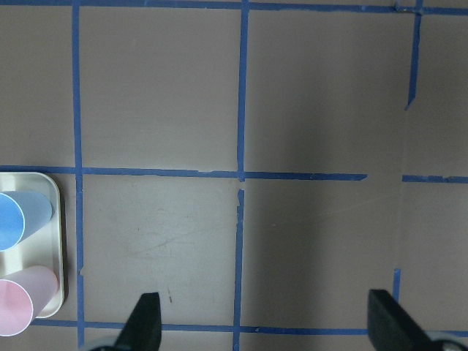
1. Could you tell me how far to the left or right the cup at pixel [28, 289] is from the fingers? Measure in mm. Roughly is fine. Answer in JSON. Positive means right.
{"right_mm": -283}
2. how far is the cup at pixel [28, 289] in front of gripper along the direction its pointing
Measure in mm. Roughly is fine. Answer in JSON.
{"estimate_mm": 263}
